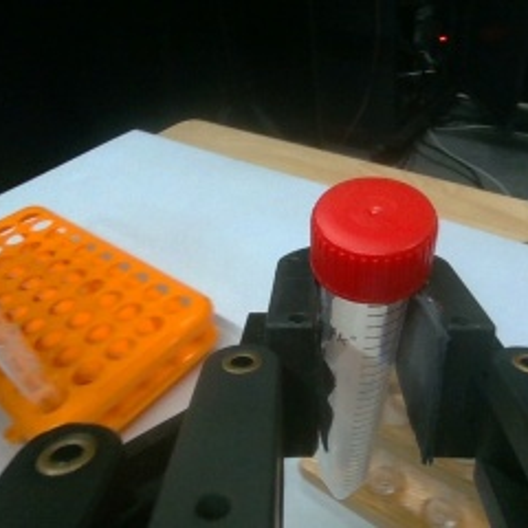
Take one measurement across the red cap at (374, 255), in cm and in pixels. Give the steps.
Real size ≈ 1.9 cm
Edges: (374, 179), (374, 302)
Apparent size = 302 - 179 = 123 px
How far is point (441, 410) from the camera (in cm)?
7.5
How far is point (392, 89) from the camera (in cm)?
163.2
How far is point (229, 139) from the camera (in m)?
0.662
